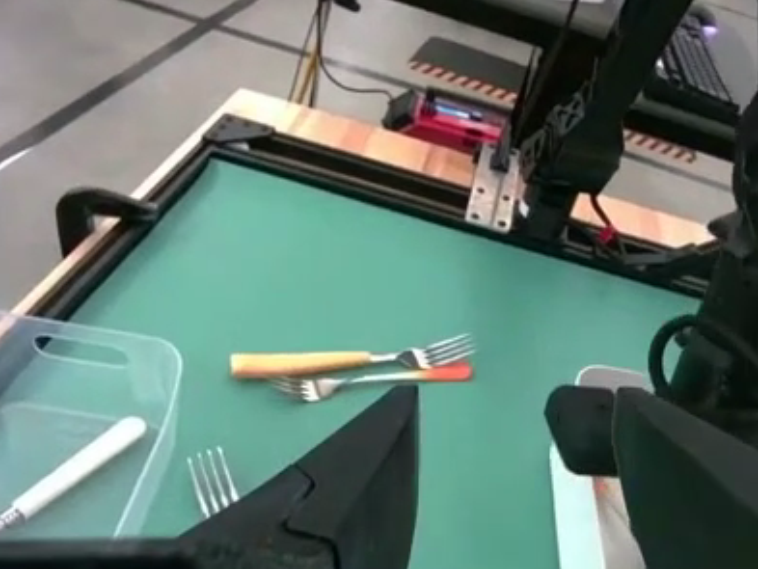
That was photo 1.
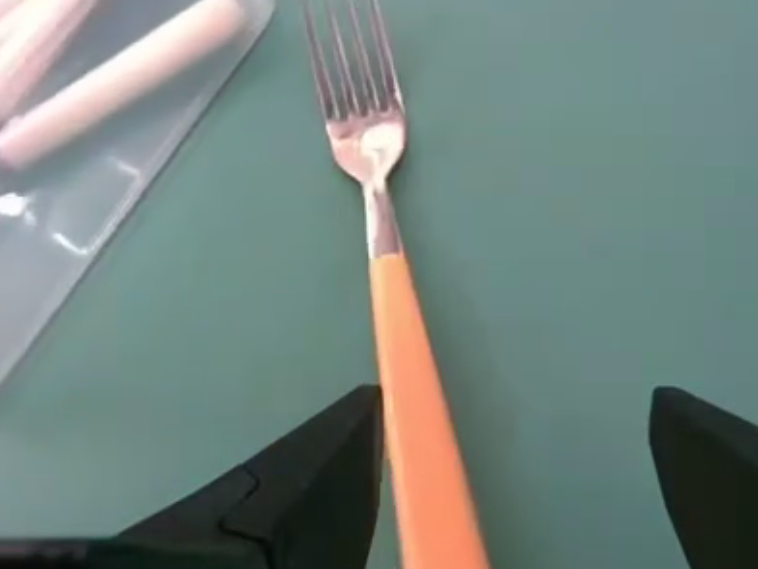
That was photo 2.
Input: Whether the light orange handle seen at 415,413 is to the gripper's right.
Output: No
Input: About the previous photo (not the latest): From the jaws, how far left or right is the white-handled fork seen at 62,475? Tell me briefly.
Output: Looks like 258 mm to the left.
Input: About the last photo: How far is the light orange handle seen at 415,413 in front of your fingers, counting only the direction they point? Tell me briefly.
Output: Estimated 35 mm.
